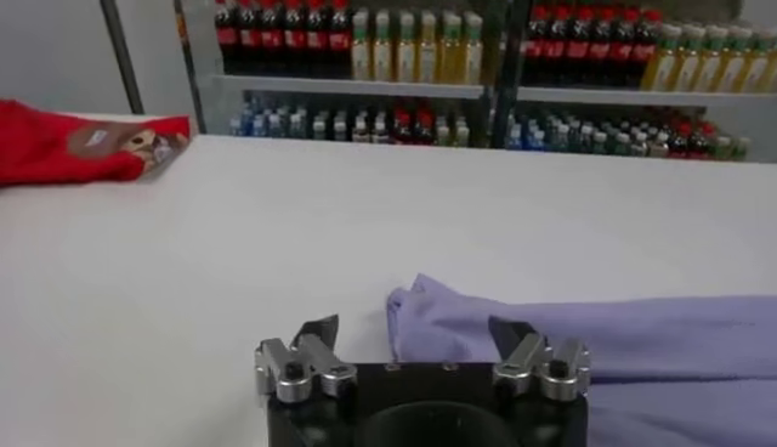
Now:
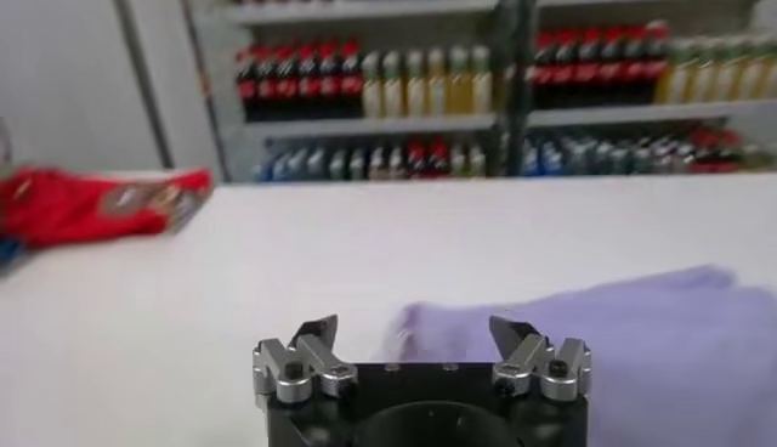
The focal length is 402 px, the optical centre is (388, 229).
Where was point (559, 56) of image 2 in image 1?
[554, 30]
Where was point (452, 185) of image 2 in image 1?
[441, 153]
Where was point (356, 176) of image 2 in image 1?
[340, 138]
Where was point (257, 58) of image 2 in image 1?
[241, 3]
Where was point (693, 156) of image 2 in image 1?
[669, 144]
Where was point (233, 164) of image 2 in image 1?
[209, 117]
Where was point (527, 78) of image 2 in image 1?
[519, 50]
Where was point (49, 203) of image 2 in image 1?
[7, 138]
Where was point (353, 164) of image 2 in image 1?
[337, 126]
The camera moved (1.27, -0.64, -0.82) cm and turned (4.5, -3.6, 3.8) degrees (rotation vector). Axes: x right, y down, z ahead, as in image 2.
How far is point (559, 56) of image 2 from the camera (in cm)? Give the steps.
Match in image 1: (554, 30)
Lens distortion: small
Without the rotation = (554, 30) rotated by (-4.5, 3.6, -3.8) degrees = (565, 52)
Shift in x = 565 - 559 = 6 px, too small to triangulate
Depth ≈ 126.1 cm
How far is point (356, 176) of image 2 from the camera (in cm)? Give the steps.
Match in image 1: (340, 138)
Lens distortion: small
Without the rotation = (340, 138) rotated by (-4.5, 3.6, -3.8) degrees = (361, 174)
Shift in x = 361 - 356 = 5 px, too small to triangulate
Depth ≈ 143.7 cm
